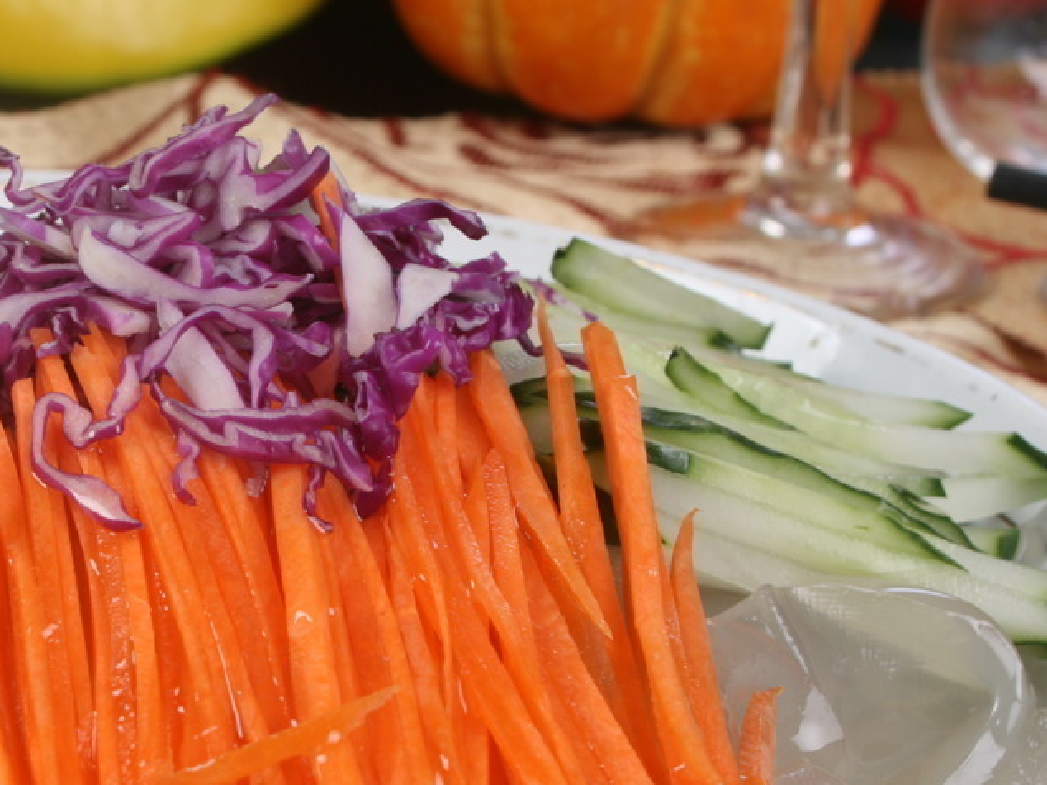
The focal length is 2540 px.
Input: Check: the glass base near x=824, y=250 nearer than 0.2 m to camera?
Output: no
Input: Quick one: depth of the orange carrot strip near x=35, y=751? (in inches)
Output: approximately 11.3 in
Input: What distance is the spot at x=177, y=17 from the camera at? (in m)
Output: approximately 0.609 m
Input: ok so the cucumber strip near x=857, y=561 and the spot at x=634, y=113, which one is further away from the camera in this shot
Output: the spot at x=634, y=113
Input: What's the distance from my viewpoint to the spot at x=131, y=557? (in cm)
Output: approximately 30.0 cm
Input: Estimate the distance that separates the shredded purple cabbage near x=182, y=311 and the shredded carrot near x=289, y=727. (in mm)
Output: approximately 67 mm
